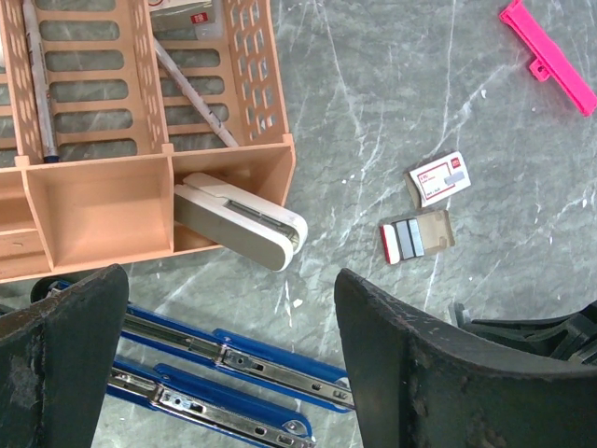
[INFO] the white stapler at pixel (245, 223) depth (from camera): 27.5 cm.
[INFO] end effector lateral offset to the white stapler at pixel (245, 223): Right by 0.5 cm.
